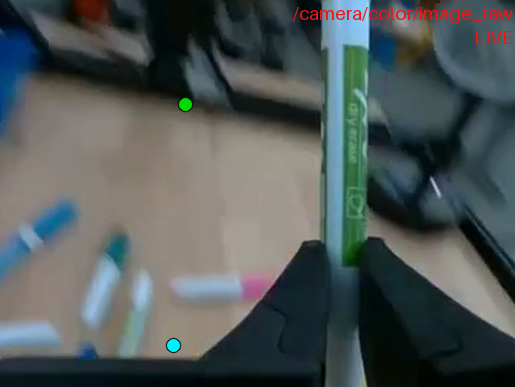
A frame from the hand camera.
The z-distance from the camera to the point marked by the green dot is 603mm.
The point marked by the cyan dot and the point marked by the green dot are 358mm apart.
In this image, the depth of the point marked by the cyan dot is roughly 316mm.
